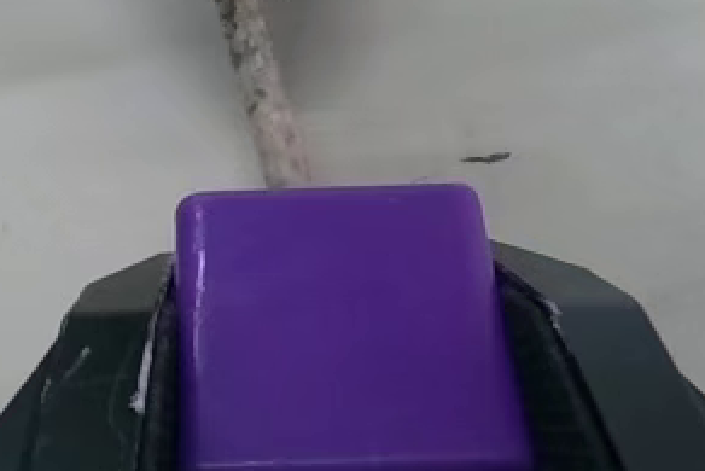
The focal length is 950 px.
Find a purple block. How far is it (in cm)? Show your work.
Position in the image: (356, 443)
Opposite edges: (182, 396), (515, 387)
Size in pixels = sqrt((515 - 182)**2 + (396 - 387)**2) = 333 px
Actual size ~ 2.7 cm
Distance from the camera = focal length * actual size / size in pixels = 950 * 2.7 / 333 = 7.7 cm
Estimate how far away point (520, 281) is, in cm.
8.1
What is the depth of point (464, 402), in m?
0.075
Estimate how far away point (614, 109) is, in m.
0.124
